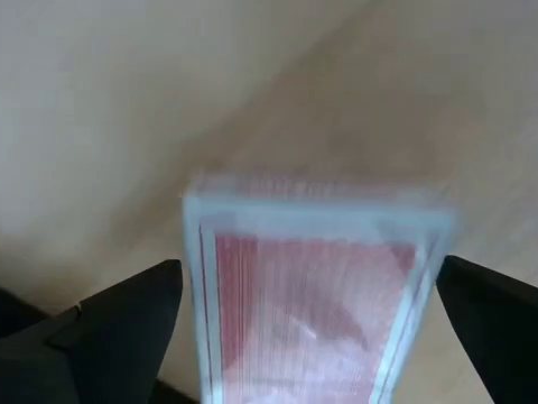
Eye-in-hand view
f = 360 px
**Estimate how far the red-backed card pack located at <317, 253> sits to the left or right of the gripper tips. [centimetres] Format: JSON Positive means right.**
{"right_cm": 0.2}

